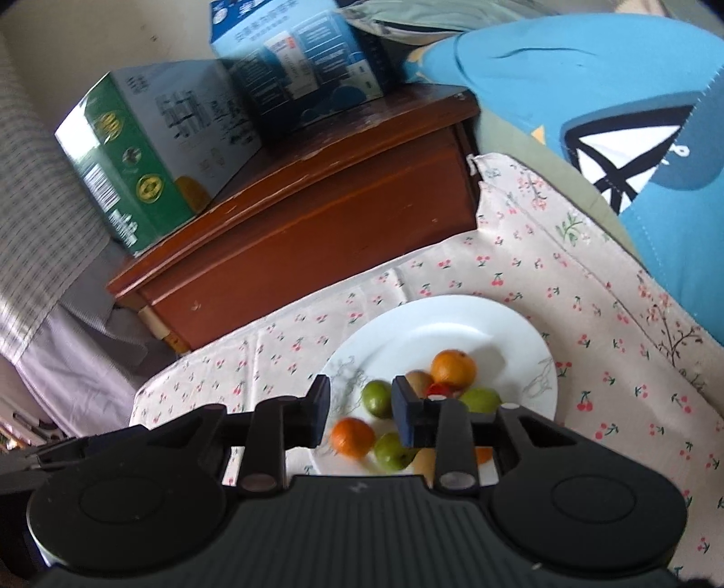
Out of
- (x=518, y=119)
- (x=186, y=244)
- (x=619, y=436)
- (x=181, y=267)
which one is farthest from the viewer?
(x=181, y=267)

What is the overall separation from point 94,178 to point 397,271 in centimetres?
37.5

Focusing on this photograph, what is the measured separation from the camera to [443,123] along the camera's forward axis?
29.2 centimetres

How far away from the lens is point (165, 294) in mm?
384

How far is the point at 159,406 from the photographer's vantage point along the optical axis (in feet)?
1.327

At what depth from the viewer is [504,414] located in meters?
0.081

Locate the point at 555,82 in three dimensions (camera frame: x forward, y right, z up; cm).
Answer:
(14.9, 12.4, 14.0)

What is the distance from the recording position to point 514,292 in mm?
297

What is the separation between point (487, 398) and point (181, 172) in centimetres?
35.6

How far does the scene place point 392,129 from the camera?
0.958 ft

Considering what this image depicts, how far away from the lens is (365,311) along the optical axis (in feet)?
1.207

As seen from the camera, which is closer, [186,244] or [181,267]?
[186,244]

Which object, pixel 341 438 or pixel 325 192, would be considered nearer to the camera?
pixel 341 438

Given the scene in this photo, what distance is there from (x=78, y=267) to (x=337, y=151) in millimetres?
556

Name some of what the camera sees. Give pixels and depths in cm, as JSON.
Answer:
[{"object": "green fruit", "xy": [377, 398], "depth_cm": 24.8}]

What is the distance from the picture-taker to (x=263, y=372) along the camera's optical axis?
0.363 metres

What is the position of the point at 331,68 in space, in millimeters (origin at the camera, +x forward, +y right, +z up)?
(417, -40, 356)

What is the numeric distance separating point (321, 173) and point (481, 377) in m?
0.236
